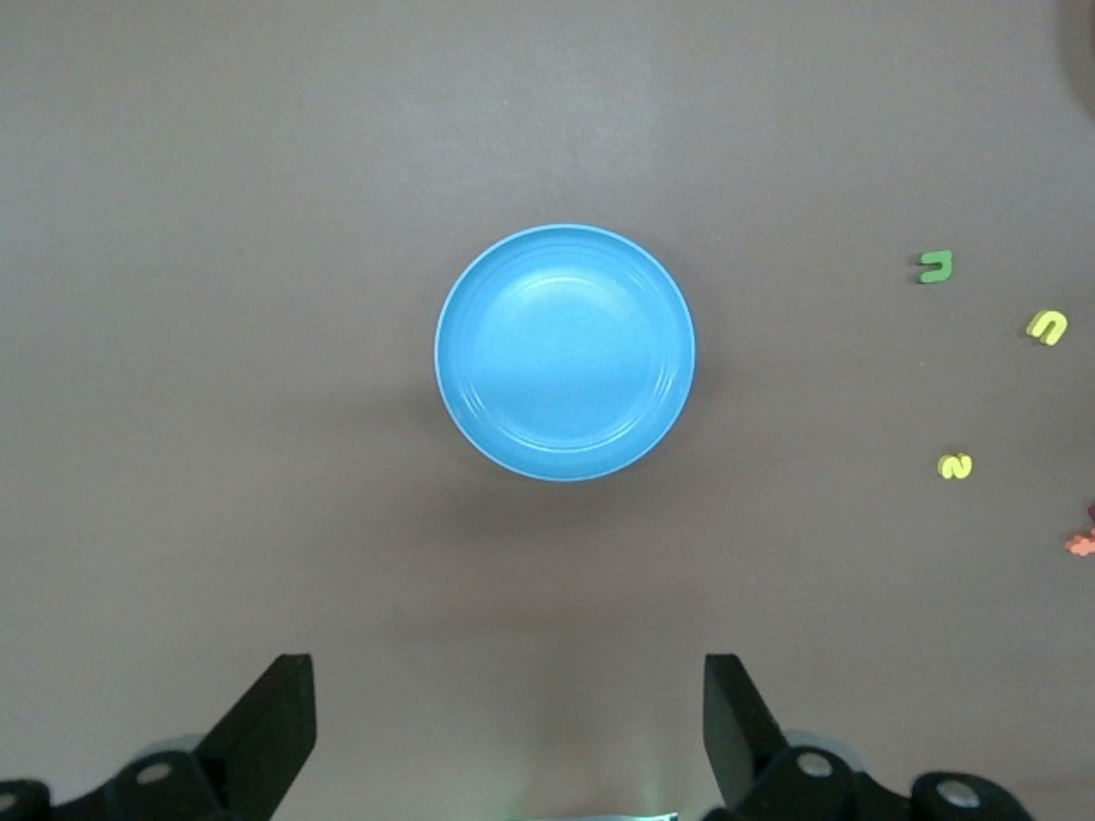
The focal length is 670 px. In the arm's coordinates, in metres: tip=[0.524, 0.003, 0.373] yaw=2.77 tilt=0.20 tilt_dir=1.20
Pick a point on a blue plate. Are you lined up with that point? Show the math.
Blue plate: at (565, 351)
Going straight down, the gripper lands at: (538, 363)
Offset right in the picture ≈ 0.021 m
Offset up in the picture ≈ 0.009 m
Picture right, in the arm's axes = (cos(yaw), sin(yaw)) = (cos(2.77), sin(2.77)) = (-0.932, 0.363)
Picture up, in the arm's axes = (-sin(yaw), cos(yaw)) = (-0.363, -0.932)
Move = offset right × picture right + offset up × picture up = 0.021 × (-0.932, 0.363) + 0.009 × (-0.363, -0.932) = (-0.023, -0.001) m
Goal = tip + move = (0.524, 0.003) + (-0.023, -0.001) = (0.501, 0.002) m
Length of the move = √((-0.023)² + (-0.001)²) = 0.023 m
Lined up (within 0.02 m)? 0.023 ≥ 0.02, so no
